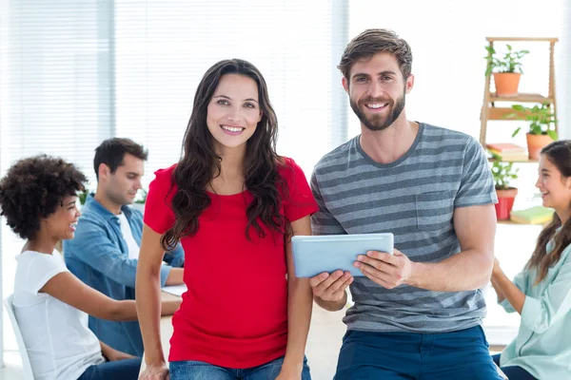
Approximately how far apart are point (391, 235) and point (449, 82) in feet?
8.65

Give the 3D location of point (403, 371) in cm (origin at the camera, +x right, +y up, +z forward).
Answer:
(32, -50, 189)

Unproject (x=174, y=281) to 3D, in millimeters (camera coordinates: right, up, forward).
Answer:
(-441, -365, 2748)

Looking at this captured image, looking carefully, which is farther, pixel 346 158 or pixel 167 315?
pixel 167 315

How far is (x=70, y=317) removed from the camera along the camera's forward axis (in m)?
2.32

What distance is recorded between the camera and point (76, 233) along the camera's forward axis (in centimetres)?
279

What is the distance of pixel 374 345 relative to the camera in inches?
76.5

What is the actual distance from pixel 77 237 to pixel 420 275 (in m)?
1.55

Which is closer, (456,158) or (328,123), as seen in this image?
(456,158)

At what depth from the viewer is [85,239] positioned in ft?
9.03

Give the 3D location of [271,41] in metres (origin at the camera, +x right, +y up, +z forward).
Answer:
(-0.08, 0.85, 3.95)

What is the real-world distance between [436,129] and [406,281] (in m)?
0.51

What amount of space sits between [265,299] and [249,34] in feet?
7.99

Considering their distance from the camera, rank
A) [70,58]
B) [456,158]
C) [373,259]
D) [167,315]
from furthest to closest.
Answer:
[70,58] > [167,315] > [456,158] > [373,259]

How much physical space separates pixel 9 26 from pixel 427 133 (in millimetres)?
2802

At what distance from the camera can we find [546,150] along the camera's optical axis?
2680 mm

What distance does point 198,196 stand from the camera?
1.83 meters

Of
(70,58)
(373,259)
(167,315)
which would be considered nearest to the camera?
(373,259)

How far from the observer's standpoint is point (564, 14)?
12.9ft

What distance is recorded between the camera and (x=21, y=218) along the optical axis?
2.30 metres

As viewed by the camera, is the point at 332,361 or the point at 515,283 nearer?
the point at 332,361

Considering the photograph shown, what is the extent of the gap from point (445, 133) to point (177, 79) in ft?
7.49

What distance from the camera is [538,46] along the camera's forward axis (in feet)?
13.4
